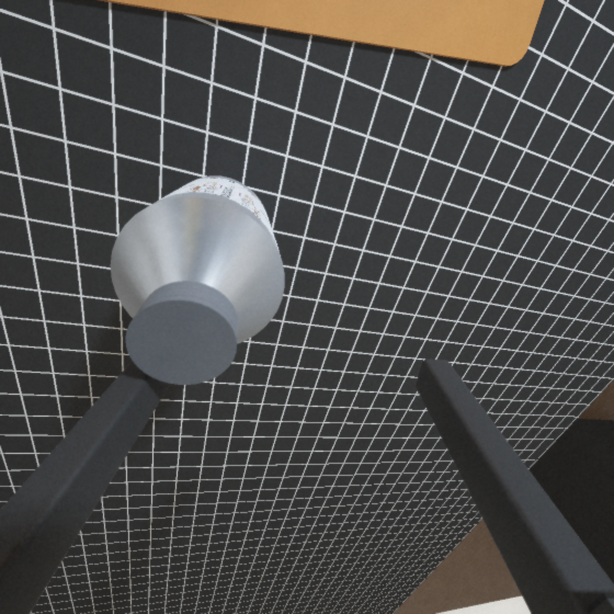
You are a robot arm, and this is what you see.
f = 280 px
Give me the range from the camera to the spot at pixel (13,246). Approximately 19.0 centimetres
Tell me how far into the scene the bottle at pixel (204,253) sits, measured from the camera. Approximately 9.5 centimetres
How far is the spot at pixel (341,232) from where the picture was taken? Approximately 22.8 centimetres
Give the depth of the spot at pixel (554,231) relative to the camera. Approximately 26.6 centimetres
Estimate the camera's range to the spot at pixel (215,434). Approximately 31.1 centimetres
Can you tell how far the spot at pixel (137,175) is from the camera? Approximately 18.4 centimetres
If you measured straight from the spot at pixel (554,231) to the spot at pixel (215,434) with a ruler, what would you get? Approximately 39.9 centimetres
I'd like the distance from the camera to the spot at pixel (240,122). Approximately 18.1 centimetres
